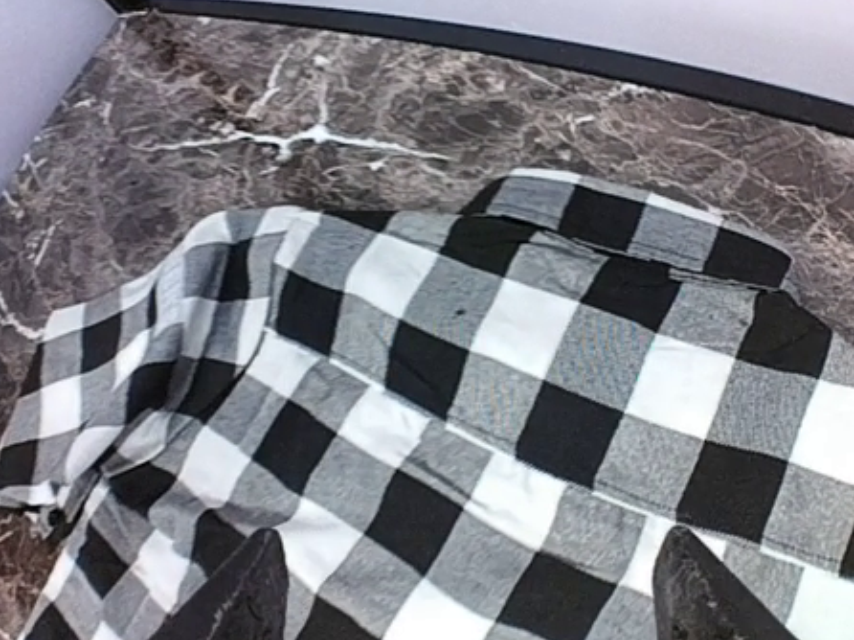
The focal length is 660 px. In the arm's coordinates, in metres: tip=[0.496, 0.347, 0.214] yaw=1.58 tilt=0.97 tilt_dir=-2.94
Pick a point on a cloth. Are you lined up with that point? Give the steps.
Cloth: pixel (475, 409)
Spot straight below the gripper: (596, 555)
Offset right in the picture ≈ -0.053 m
Offset up in the picture ≈ 0.071 m
Picture right, in the arm's axes = (cos(yaw), sin(yaw)) = (cos(1.58), sin(1.58)) = (-0.009, 1.000)
Picture up, in the arm's axes = (-sin(yaw), cos(yaw)) = (-1.000, -0.009)
Move = offset right * picture right + offset up * picture up = -0.053 * (-0.009, 1.000) + 0.071 * (-1.000, -0.009) = (-0.071, -0.054) m
Goal = tip + move = (0.496, 0.347) + (-0.071, -0.054) = (0.425, 0.293) m
Distance to move = sqrt((-0.071)^2 + (-0.054)^2) = 0.089 m
Lined up (within 0.02 m)? 0.089 >= 0.02, so no
